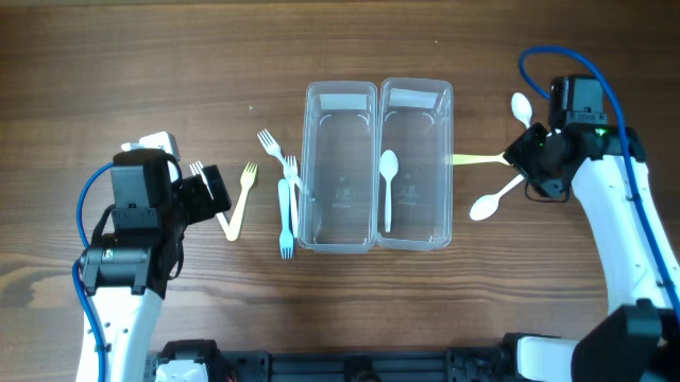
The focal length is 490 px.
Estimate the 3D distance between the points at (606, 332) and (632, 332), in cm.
3.3
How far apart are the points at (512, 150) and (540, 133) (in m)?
0.048
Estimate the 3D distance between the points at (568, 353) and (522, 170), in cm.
28.5
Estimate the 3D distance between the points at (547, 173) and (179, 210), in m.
0.499
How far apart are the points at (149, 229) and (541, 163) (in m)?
0.513
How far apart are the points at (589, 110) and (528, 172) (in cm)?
14.5
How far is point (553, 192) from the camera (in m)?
0.720
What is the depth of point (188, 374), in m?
0.643
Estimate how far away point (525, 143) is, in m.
0.724
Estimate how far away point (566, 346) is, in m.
0.555
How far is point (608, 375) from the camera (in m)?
0.425
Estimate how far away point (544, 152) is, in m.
0.655
